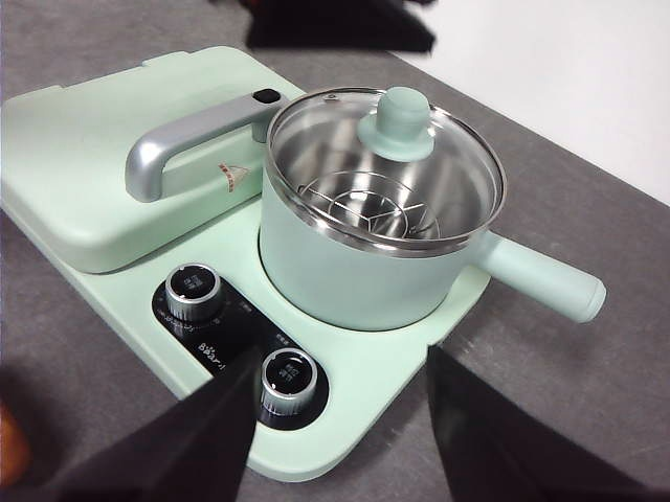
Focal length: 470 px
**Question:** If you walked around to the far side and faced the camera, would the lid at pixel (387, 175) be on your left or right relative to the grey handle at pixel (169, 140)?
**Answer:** left

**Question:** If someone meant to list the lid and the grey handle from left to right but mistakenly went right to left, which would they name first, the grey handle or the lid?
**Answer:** the lid

